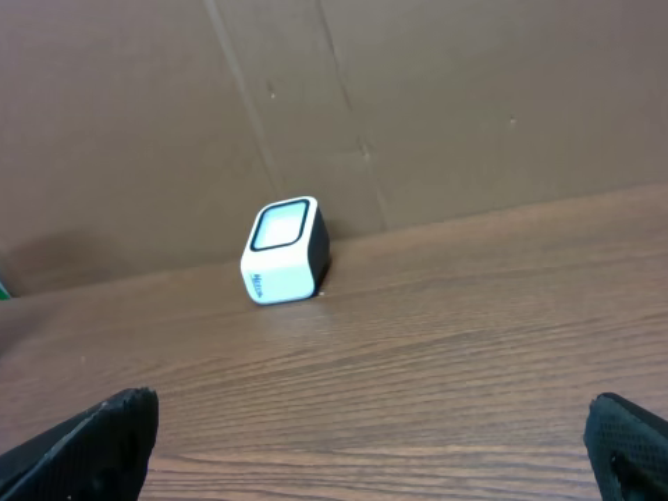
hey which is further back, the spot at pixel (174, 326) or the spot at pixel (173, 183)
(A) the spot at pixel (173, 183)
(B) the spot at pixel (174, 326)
A
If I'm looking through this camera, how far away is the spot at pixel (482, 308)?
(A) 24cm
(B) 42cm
B
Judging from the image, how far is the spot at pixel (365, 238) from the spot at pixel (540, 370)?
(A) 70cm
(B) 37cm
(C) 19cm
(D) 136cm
B
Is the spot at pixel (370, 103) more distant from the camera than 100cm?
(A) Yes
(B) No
B
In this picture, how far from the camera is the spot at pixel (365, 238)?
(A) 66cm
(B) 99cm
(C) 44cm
A
